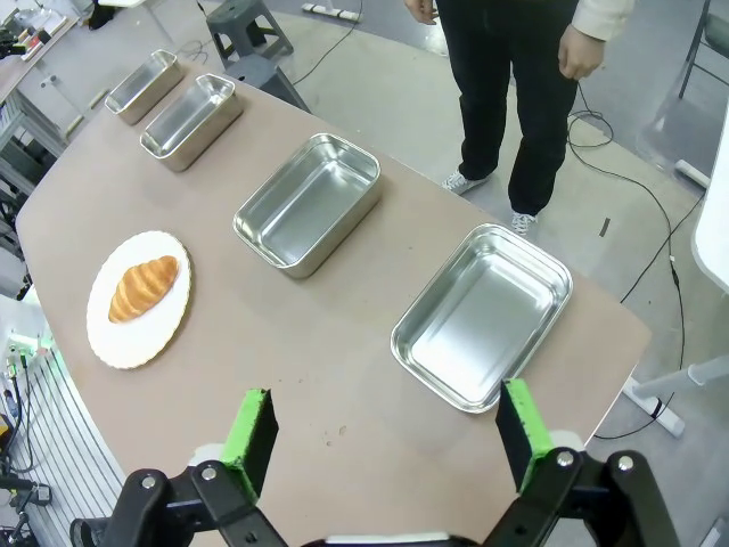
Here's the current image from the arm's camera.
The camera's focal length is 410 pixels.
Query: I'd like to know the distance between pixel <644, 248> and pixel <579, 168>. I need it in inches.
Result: 16.5
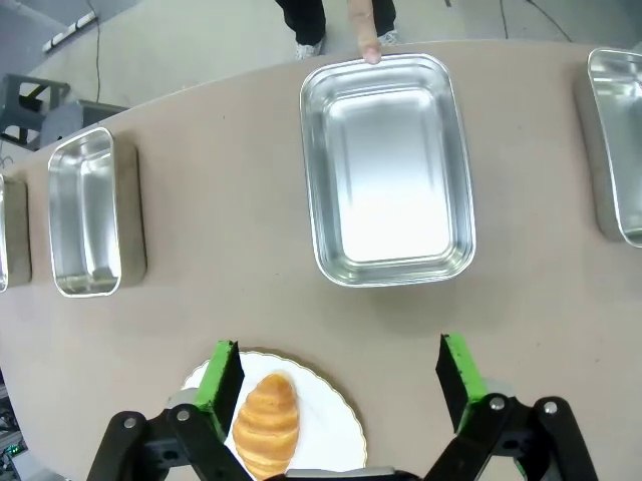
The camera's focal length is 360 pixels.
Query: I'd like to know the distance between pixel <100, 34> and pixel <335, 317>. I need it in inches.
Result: 82.6
